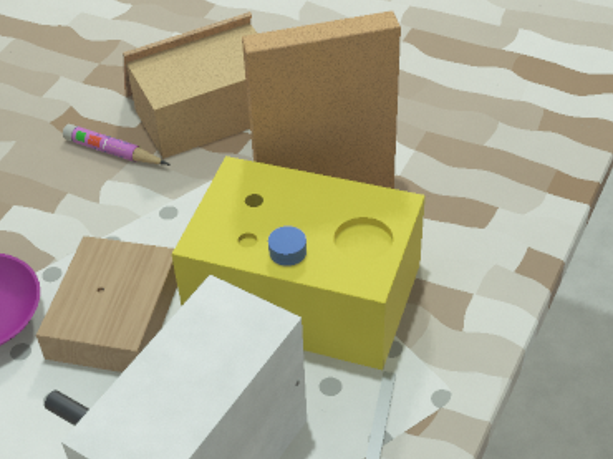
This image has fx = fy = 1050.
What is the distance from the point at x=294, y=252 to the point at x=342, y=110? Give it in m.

0.147

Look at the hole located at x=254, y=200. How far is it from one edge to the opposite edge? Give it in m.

0.014

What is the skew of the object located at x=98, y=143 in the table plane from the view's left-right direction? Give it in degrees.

26

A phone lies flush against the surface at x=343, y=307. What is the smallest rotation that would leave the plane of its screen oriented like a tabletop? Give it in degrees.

90

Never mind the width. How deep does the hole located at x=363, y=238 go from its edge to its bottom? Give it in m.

0.008

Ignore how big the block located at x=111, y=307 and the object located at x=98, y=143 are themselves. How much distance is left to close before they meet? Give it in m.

0.116

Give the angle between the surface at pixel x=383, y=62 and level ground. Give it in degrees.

90

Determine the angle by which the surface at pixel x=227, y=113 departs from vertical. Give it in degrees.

0

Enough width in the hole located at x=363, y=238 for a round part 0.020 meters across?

Yes

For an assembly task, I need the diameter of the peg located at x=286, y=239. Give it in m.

0.027

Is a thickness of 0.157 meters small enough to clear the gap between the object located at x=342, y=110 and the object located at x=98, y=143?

No

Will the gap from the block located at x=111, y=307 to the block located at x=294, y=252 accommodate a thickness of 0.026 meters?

No

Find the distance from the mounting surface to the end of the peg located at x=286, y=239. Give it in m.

0.013

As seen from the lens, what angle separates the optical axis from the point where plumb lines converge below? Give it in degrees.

44

